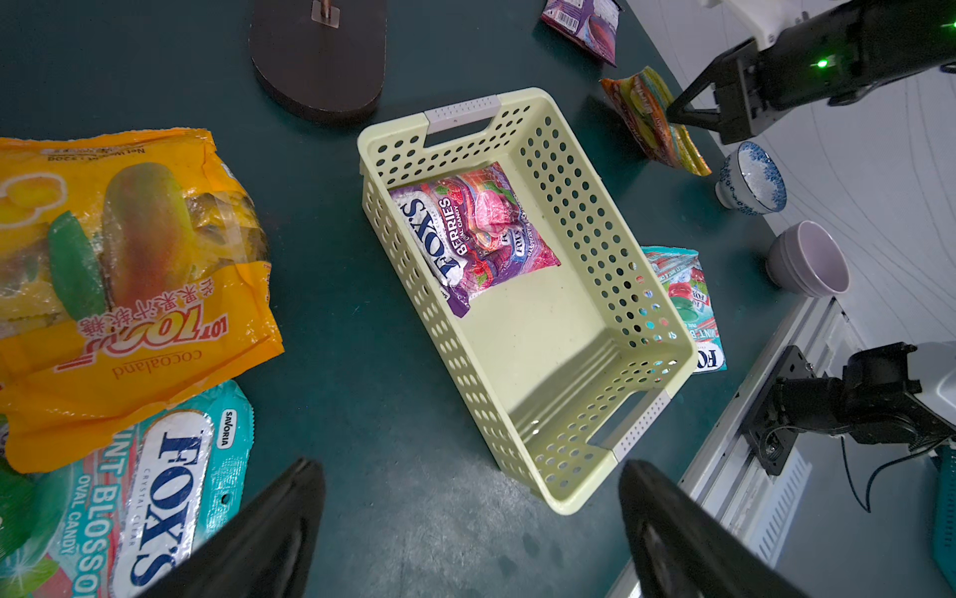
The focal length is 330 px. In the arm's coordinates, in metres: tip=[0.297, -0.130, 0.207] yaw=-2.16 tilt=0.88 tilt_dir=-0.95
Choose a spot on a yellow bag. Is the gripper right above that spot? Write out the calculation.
Yellow bag: pixel (130, 259)
Where the gripper would land: (378, 437)
Error right in the image: about -0.157 m
Error up in the image: about 0.097 m
Image right, in the arm's axes = (cos(yaw), sin(yaw)) = (cos(-2.16), sin(-2.16)) = (-0.556, -0.831)
Image up, in the arm's axes = (-sin(yaw), cos(yaw)) = (0.831, -0.556)
Move = error right * image right + error up * image up = -0.157 * (-0.556, -0.831) + 0.097 * (0.831, -0.556) = (0.168, 0.077) m
New position = tip + move = (0.297, -0.130) + (0.168, 0.077) = (0.465, -0.053) m
Length of the move = sqrt(0.168^2 + 0.077^2) = 0.185 m
Lined up (within 0.02 m)? 0.185 >= 0.02, so no
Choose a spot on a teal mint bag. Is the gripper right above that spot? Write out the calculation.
Teal mint bag: pixel (155, 492)
Where the gripper would land: (378, 437)
Error right in the image: about -0.127 m
Error up in the image: about -0.024 m
Image right, in the arm's axes = (cos(yaw), sin(yaw)) = (cos(-2.16), sin(-2.16)) = (-0.556, -0.831)
Image up, in the arm's axes = (-sin(yaw), cos(yaw)) = (0.831, -0.556)
Move = error right * image right + error up * image up = -0.127 * (-0.556, -0.831) + (-0.024) * (0.831, -0.556) = (0.051, 0.119) m
New position = tip + move = (0.297, -0.130) + (0.051, 0.119) = (0.348, -0.011) m
Length of the move = sqrt(0.051^2 + 0.119^2) = 0.129 m
Lined up (within 0.02 m)? 0.129 >= 0.02, so no
